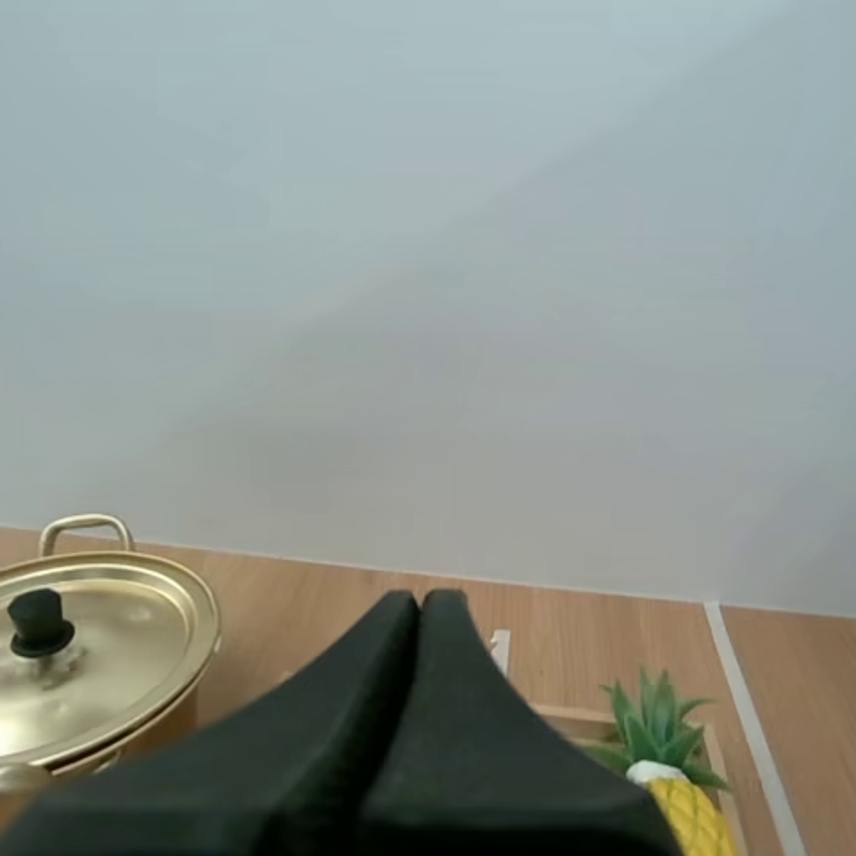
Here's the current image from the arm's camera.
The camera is 33 cm above the tabletop.
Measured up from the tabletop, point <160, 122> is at 32 cm.
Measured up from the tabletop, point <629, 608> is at 0 cm.
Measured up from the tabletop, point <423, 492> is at 7 cm.
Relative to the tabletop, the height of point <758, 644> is 0 cm.
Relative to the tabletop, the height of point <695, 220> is 29 cm.
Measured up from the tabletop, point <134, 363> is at 16 cm.
